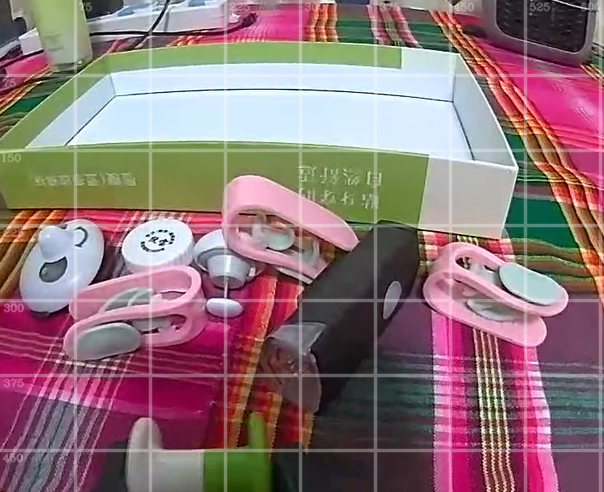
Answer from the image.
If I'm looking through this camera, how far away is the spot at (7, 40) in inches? ~23 in
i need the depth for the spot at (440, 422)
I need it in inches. ~5 in
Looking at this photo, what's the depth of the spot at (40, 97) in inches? ~14 in
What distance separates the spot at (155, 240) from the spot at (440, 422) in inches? ~5 in
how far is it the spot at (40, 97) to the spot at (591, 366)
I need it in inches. ~17 in
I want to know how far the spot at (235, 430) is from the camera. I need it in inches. ~5 in
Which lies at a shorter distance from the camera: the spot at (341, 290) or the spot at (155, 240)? The spot at (341, 290)
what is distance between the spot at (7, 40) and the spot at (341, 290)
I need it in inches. ~27 in
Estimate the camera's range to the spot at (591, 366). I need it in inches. ~6 in
